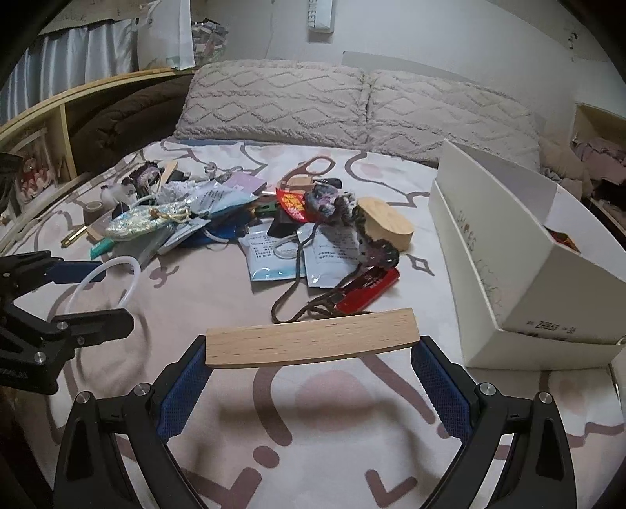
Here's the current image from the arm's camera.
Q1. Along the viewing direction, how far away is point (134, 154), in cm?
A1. The camera is 44.6 centimeters from point (134, 154).

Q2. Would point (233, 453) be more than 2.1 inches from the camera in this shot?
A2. Yes.

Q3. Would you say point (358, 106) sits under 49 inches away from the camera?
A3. Yes.

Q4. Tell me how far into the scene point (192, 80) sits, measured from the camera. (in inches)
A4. Roughly 26.3 inches.

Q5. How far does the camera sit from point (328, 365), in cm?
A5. 14.4 centimeters.

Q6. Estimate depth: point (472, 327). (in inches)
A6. Somewhere near 6.0 inches.

